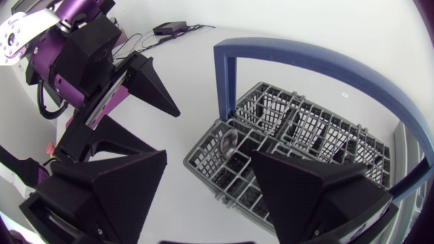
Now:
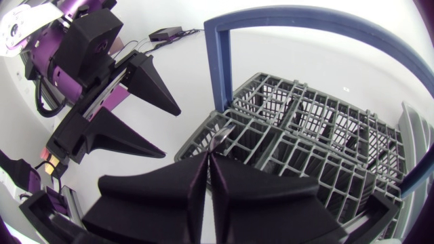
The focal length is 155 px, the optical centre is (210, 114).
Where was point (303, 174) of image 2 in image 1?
hidden
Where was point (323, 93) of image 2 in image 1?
[318, 106]
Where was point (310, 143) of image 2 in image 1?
[301, 154]
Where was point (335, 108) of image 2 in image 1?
[328, 121]
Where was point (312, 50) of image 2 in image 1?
hidden
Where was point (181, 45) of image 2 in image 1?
[185, 40]
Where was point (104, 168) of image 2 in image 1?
hidden
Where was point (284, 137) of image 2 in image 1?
[278, 148]
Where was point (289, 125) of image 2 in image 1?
[283, 137]
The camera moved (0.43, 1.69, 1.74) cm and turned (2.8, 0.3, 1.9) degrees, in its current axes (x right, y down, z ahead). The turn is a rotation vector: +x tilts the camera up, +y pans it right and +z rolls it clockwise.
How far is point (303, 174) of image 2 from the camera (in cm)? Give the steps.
Same point in image 1: hidden, so can't triangulate
Depth ≈ 8.9 cm
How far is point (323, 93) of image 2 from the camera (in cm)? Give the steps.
Same point in image 1: (318, 106)
Lens distortion: too large to triangulate
Depth ≈ 13.6 cm
